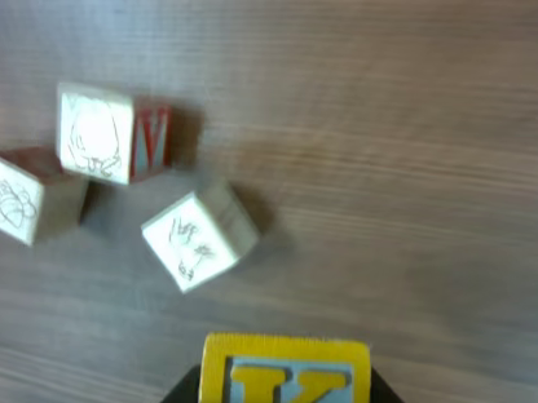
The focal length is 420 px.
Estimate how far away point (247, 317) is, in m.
0.199
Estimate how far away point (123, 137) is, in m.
0.152
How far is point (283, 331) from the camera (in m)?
0.197
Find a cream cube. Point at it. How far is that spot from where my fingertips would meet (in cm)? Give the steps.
Where the fingertips would meet: at (282, 385), depth ≈ 9.5 cm
Cream cube: at (202, 234), depth ≈ 15.7 cm
Ahead = object depth - fingertip depth = 15.7 - 9.5 = 6.2 cm
Right of the fingertips ≈ -3.0 cm
Down from the fingertips ≈ -3.4 cm
Straight-line distance = sqrt(ahead^2 + right^2 + down^2) = sqrt(6.2^2 + (-3.0)^2 + (-3.4)^2) = 7.7 cm
